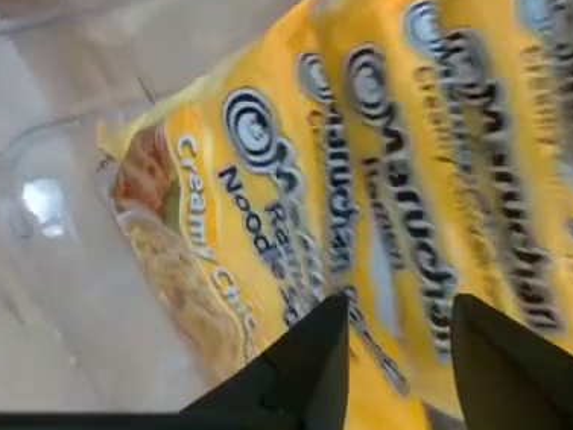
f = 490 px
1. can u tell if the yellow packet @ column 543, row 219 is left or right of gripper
right
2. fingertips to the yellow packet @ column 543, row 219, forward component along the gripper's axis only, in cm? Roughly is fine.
roughly 3 cm
